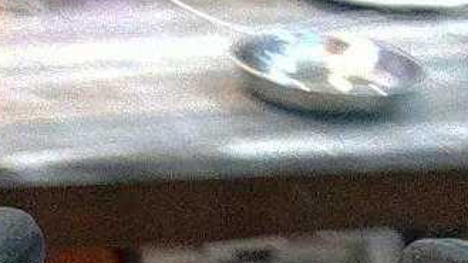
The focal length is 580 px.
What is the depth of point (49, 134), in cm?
41.2
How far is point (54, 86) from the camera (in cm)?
49.7
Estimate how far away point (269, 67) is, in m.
0.508
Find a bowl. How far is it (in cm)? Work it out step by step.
Pixel: (302, 71)
Endpoints: (241, 70), (423, 76)
Apparent size = sqrt((423 - 241)**2 + (76 - 70)**2) = 182 px
Real size ~ 14.8 cm
Distance = focal length * real size / apparent size = 580 * 14.8 / 182 = 47.2 cm
